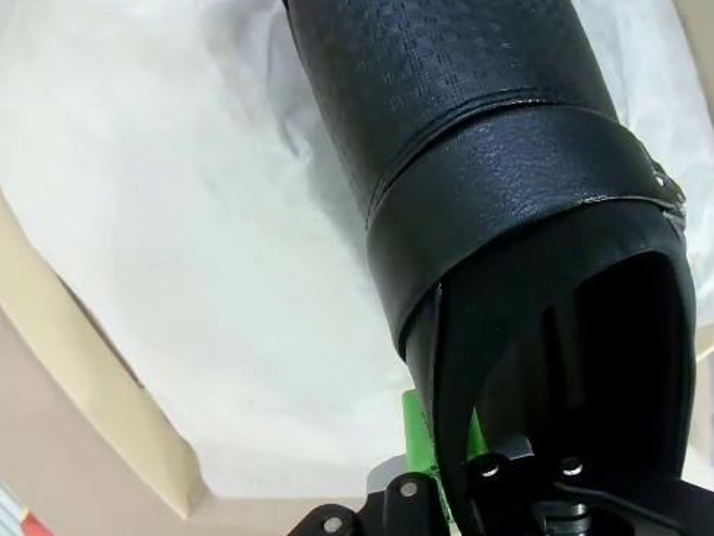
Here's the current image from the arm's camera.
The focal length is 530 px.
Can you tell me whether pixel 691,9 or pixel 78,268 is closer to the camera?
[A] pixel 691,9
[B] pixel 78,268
A
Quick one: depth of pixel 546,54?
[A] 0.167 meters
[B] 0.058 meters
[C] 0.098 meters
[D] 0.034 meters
C
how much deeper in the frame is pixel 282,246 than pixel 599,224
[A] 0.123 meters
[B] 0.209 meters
A
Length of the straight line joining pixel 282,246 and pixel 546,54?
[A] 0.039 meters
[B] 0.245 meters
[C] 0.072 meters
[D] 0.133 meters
D
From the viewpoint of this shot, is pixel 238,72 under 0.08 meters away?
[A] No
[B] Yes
A
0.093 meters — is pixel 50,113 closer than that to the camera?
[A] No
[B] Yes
A
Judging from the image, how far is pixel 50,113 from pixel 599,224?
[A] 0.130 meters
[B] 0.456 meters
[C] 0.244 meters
C
